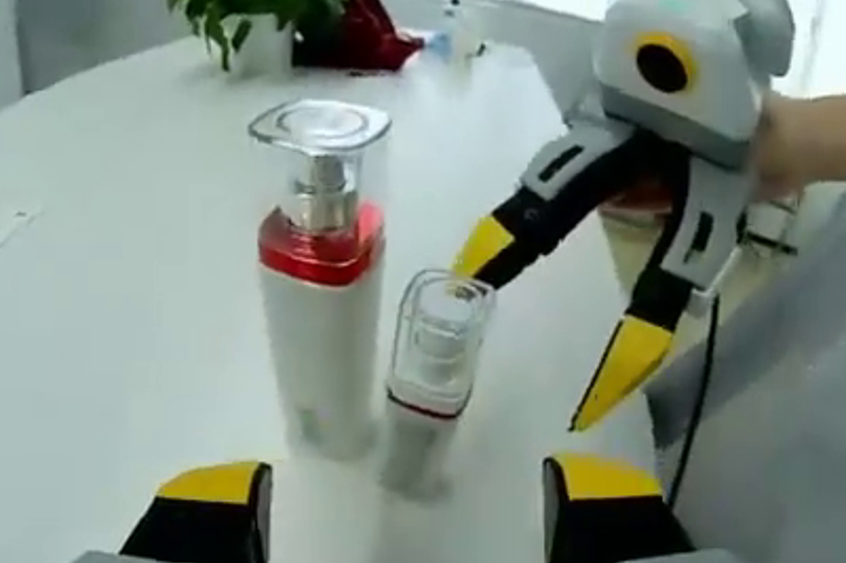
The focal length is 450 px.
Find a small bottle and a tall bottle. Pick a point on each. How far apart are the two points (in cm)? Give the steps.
Small bottle: pixel (431, 386), depth: about 14.1 cm
Tall bottle: pixel (319, 292), depth: about 14.4 cm
Offset across the image: about 4.8 cm
Depth offset = 14.4 - 14.1 = 0.3 cm
Distance = sqrt(offset across the image^2 + depth offset^2) = sqrt(4.8^2 + 0.3^2) = 4.8 cm
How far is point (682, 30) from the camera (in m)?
0.125
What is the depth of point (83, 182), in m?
0.419
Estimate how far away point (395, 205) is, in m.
0.434
